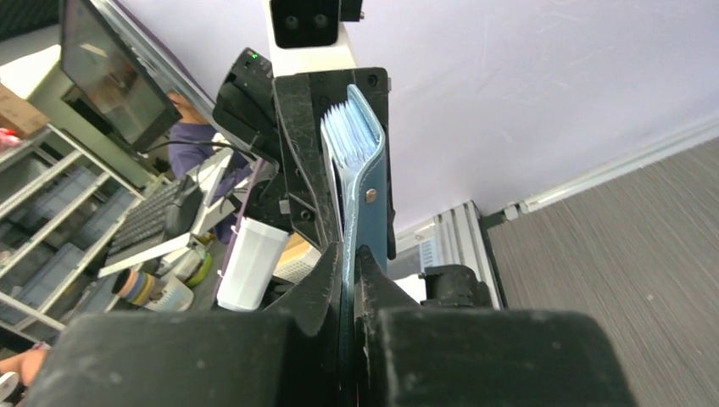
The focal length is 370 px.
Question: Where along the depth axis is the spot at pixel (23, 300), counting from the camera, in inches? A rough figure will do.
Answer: about 109 inches

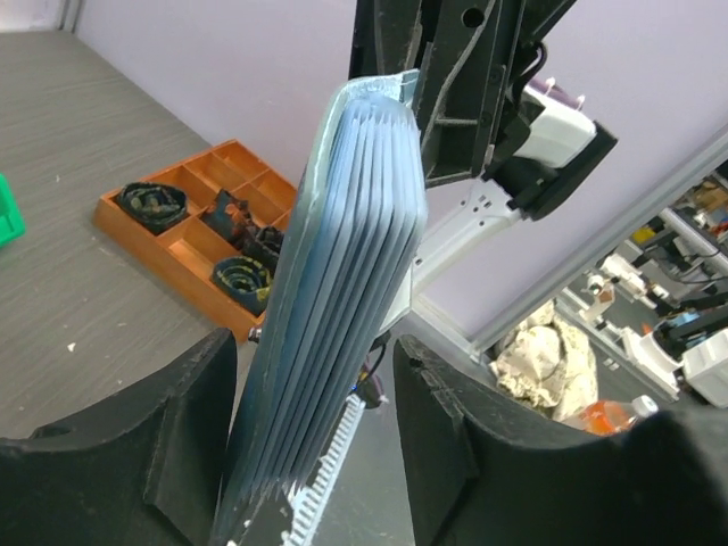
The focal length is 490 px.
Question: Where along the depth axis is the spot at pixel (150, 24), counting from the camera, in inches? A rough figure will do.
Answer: about 34 inches

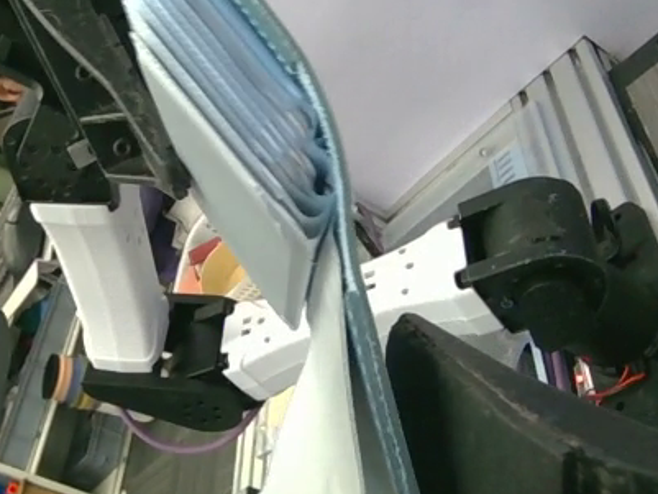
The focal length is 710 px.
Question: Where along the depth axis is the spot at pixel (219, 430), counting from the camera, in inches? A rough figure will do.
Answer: about 21 inches

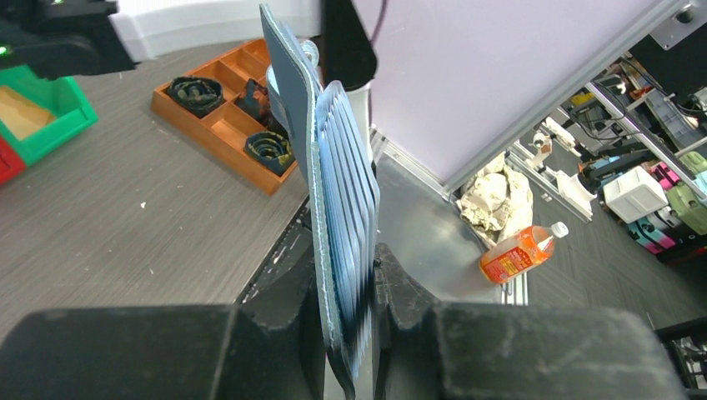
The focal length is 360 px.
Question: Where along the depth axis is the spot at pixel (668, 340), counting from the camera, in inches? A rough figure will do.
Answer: about 108 inches

